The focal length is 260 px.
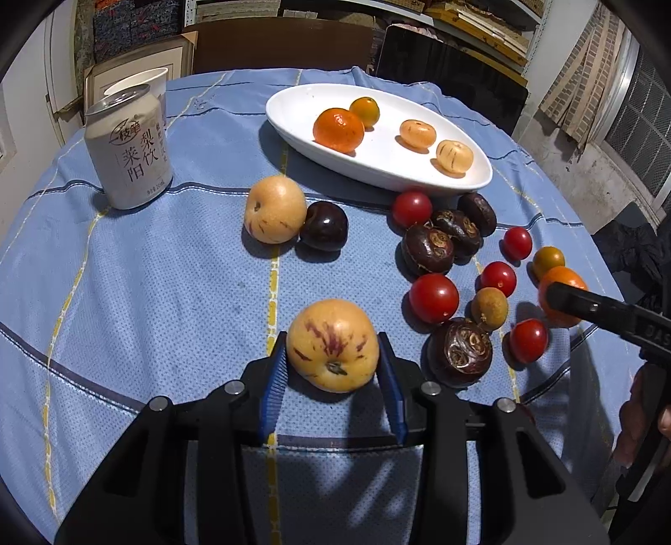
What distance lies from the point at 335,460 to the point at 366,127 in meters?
0.32

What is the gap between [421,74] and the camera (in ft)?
6.70

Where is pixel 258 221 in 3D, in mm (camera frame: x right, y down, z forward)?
(-41, -31, 139)

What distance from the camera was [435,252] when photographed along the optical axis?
15.5 cm

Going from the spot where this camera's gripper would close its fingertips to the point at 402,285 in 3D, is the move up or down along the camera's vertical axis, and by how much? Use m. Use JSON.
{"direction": "up", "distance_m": 0.029}

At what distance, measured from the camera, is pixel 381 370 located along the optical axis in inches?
4.00

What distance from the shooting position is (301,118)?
0.26m

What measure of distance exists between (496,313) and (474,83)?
7.238 feet

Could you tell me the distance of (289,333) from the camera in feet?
0.35

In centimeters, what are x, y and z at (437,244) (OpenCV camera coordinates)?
(6.9, -2.1, 15.8)

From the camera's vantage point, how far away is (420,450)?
0.11m

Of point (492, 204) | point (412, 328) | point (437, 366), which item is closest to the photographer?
point (437, 366)

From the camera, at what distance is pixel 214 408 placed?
0.213ft

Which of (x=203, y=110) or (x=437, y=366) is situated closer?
(x=437, y=366)

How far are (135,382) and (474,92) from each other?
237.3 centimetres

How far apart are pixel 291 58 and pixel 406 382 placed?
131.8 centimetres

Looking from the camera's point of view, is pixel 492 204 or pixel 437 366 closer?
pixel 437 366

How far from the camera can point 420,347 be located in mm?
140

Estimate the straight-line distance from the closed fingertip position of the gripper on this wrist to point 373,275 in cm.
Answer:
5.4

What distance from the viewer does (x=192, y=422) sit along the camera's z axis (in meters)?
0.06

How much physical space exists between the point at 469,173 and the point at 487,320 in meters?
0.19

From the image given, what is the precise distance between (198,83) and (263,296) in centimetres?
49.5

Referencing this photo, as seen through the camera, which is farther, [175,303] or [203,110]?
[203,110]

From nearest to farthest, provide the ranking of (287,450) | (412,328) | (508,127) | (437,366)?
(287,450) < (437,366) < (412,328) < (508,127)

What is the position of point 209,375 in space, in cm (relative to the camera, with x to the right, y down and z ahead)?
(-6.1, 4.9, 11.1)

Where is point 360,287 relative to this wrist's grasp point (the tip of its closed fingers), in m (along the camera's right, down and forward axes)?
(0.018, -0.028, 0.025)

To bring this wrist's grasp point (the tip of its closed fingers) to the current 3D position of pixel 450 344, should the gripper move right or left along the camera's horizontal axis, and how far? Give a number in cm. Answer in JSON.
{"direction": "right", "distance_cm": 6.2}
